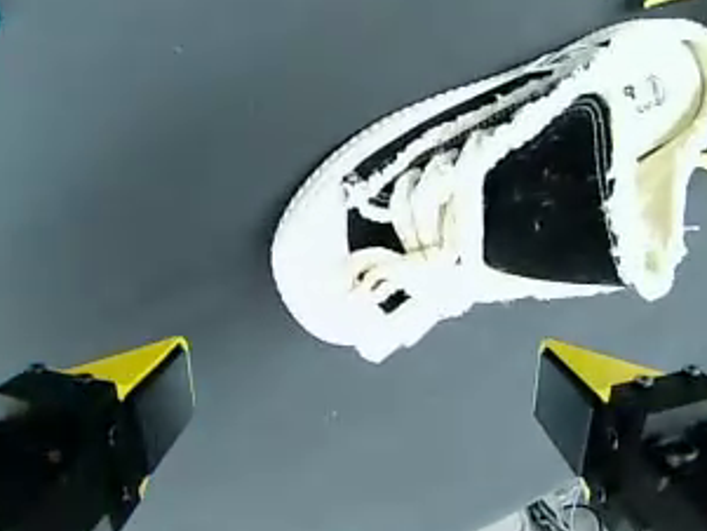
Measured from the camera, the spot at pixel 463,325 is 285 millimetres away.
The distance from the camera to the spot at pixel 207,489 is 334 millimetres.
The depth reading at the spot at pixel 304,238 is 243 millimetres.
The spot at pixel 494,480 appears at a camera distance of 321 millimetres.
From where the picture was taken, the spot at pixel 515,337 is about 287 millimetres away.
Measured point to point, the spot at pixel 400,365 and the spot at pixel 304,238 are 103 millimetres apart.
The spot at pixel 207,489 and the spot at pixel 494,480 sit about 205 millimetres from each other.
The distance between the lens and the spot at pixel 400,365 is 294 millimetres.
